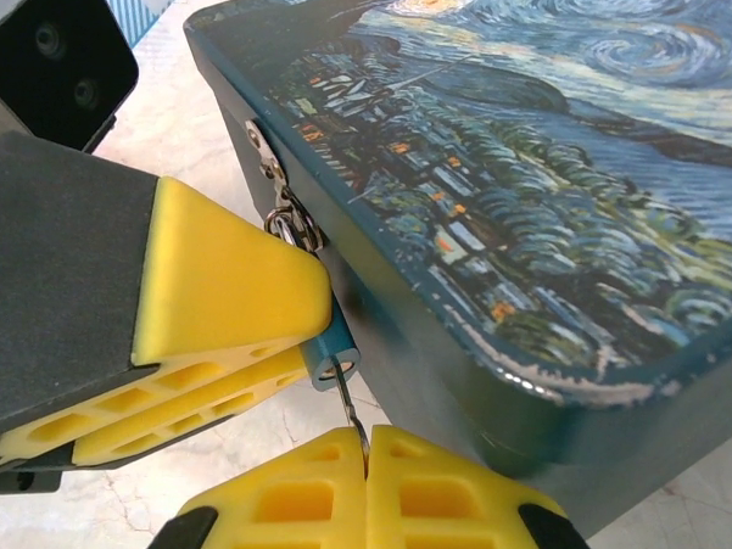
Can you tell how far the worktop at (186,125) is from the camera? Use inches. 15.2 inches
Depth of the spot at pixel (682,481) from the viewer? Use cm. 13.2 centimeters
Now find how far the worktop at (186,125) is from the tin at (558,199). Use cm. 37.4 centimeters
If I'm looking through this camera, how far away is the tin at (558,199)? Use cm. 7.6 centimeters
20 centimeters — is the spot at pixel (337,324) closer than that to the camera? yes
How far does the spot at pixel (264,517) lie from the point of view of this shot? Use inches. 2.7 inches
